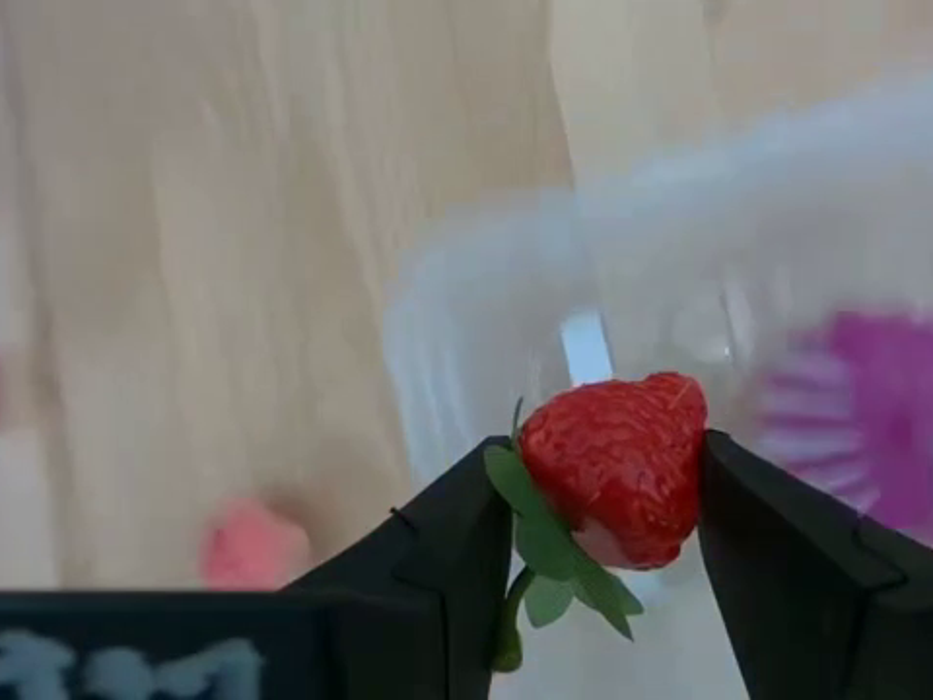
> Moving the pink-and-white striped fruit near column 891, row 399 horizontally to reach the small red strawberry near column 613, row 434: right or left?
left
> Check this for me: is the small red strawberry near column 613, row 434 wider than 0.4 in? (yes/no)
yes
